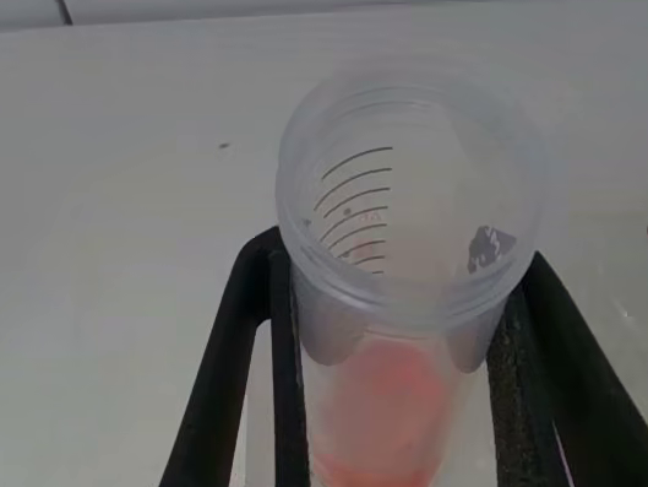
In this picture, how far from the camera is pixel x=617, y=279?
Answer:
About 11.0 inches.
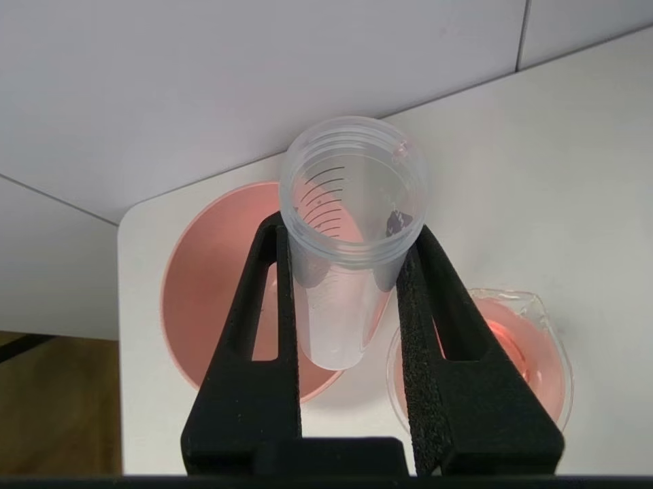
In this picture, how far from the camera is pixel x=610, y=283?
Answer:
About 11.6 inches.
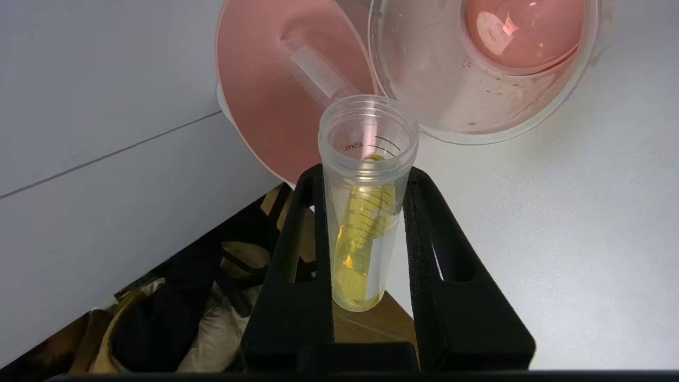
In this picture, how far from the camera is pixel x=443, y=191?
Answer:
About 11.4 inches.
